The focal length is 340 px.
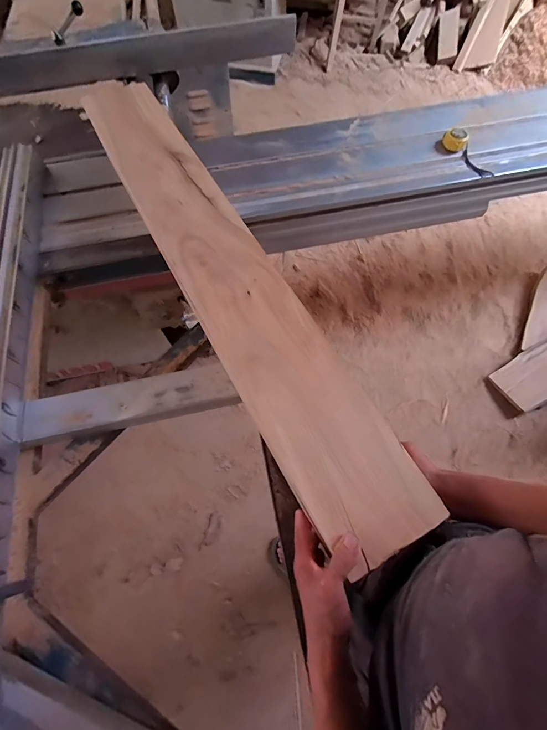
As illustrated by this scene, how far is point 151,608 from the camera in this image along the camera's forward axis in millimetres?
1278

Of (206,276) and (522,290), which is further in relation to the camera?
(522,290)

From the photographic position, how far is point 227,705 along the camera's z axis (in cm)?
110.9

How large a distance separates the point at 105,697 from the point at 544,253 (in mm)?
2349

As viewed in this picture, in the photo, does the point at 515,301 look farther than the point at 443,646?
Yes

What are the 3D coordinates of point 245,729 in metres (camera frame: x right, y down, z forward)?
(-0.088, 1.147, 1.064)

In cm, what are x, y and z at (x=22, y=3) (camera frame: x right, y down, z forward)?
(-91.8, -132.4, 123.8)

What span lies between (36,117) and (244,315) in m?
1.001

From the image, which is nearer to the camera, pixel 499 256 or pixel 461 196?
pixel 461 196

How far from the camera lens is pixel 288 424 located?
1.512 feet

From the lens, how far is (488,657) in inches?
9.40

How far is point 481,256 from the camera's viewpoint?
5.764ft

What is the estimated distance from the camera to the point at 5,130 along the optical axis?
3.116ft

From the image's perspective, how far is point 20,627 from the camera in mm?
560

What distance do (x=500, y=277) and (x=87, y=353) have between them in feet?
6.629

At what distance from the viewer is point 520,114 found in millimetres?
924

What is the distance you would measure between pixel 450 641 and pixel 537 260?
2.067m

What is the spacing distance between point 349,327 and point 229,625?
1307mm

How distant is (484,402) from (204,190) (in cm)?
144.4

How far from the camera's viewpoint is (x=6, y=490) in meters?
0.563

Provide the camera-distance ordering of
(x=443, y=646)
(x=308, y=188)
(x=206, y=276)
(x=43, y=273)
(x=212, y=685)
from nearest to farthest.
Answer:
1. (x=443, y=646)
2. (x=206, y=276)
3. (x=43, y=273)
4. (x=308, y=188)
5. (x=212, y=685)

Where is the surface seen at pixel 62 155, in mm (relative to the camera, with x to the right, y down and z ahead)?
(-577, -572, 922)

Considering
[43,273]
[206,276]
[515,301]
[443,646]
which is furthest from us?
[515,301]
